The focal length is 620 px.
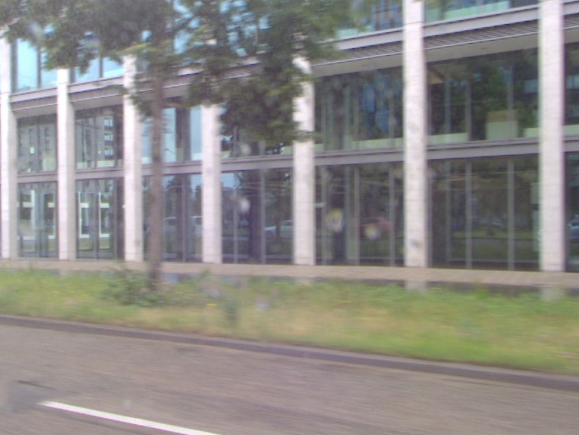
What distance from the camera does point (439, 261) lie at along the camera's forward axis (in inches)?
905

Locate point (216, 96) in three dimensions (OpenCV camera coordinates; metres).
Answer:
(-1.40, -2.22, 11.82)

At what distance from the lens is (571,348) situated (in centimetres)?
738

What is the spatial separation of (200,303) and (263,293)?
222 cm

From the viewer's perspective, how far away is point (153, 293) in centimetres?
1042

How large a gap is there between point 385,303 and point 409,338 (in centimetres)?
385

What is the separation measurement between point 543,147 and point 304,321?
39.4ft

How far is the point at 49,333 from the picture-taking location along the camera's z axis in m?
8.67

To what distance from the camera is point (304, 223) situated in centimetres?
2134

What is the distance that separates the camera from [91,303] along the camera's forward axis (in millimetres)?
10043

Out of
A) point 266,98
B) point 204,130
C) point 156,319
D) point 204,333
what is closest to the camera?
point 204,333

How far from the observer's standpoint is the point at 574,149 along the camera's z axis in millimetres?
19659

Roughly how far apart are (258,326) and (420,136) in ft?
40.9

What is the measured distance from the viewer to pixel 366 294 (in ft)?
41.7

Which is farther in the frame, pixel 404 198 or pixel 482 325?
pixel 404 198

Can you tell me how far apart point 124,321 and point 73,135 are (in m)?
19.2

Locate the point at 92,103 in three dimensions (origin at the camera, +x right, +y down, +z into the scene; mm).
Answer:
(-8671, -4829, 26693)

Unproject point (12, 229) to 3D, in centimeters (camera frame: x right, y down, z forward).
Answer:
(-1291, 52, 2768)

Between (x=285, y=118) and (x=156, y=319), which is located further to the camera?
(x=285, y=118)

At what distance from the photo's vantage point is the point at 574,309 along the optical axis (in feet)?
37.2

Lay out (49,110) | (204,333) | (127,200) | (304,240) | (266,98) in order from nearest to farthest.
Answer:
1. (204,333)
2. (266,98)
3. (304,240)
4. (127,200)
5. (49,110)

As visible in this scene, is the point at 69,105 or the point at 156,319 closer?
the point at 156,319

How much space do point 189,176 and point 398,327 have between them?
20.3 meters
